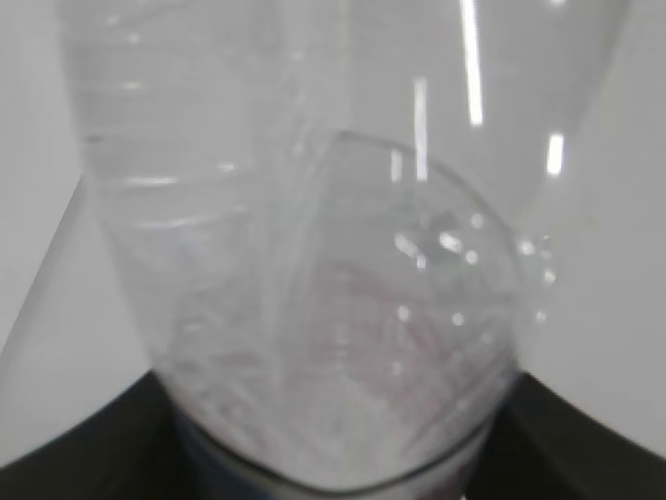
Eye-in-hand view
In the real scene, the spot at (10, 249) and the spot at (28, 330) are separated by 7.1 centimetres, point to point.
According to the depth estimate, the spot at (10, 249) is 44.0 centimetres from the camera.
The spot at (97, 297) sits 43.5 centimetres from the camera.
